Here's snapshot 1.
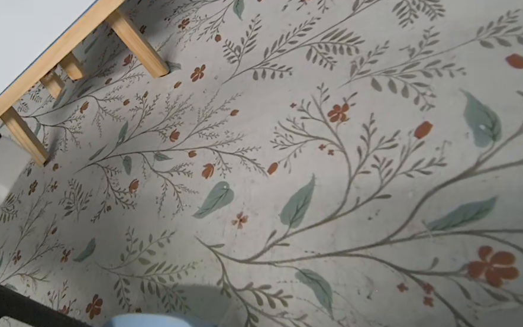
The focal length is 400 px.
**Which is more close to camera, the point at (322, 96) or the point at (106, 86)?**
the point at (322, 96)

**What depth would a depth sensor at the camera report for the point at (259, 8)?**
35.5 cm

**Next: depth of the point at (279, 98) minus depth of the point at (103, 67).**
-16.2 cm

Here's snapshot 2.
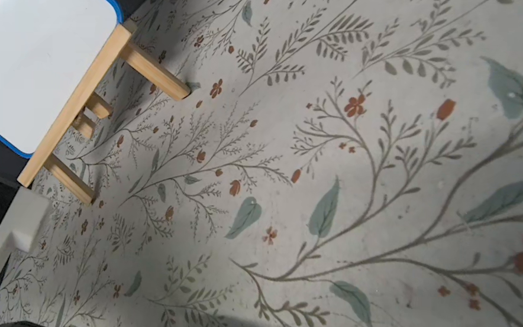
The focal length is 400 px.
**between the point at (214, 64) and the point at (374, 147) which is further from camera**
the point at (214, 64)

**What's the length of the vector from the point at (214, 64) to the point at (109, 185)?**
18.4 cm

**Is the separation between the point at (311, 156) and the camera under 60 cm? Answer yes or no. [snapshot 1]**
yes

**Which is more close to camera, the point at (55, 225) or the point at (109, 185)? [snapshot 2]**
the point at (109, 185)

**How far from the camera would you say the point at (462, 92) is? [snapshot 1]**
23.6 cm

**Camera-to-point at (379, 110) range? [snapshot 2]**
23.9 cm

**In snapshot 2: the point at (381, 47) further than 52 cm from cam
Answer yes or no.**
no

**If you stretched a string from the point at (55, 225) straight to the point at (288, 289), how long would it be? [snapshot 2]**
41.9 cm

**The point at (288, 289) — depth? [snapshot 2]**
23.6 cm

